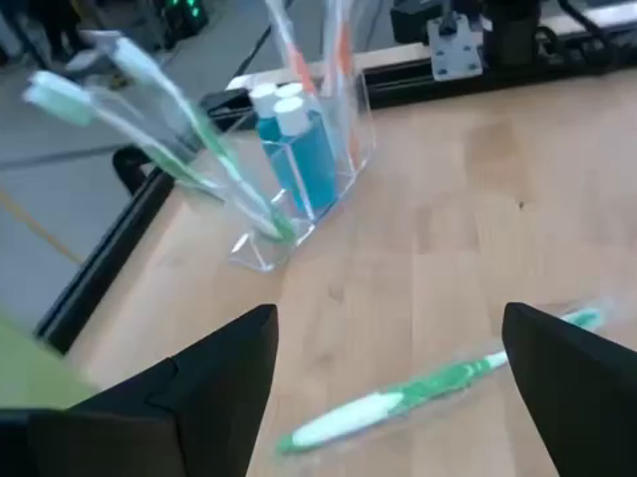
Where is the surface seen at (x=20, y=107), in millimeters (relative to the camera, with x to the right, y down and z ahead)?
(-2645, -1164, 3995)

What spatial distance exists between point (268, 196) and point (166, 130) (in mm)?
137

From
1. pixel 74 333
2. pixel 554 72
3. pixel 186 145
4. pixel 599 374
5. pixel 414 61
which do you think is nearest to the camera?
pixel 599 374

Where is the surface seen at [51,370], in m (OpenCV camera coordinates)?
(-0.119, 0.059, 0.198)

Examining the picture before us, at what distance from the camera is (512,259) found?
0.898 ft

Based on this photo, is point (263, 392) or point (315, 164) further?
point (315, 164)

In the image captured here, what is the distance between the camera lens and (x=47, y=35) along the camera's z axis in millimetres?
3860

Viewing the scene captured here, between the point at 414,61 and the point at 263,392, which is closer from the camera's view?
the point at 263,392

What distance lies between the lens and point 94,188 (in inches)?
96.09

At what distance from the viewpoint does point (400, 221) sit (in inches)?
12.97

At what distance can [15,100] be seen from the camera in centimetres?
425.2

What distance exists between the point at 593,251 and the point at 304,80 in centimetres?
25.5

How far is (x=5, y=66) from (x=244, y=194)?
6.274m

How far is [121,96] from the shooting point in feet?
0.889

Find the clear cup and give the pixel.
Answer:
(305,172)

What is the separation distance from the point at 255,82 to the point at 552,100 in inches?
15.80

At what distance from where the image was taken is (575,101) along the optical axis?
38.4 centimetres

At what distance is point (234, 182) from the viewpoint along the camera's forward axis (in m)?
0.299
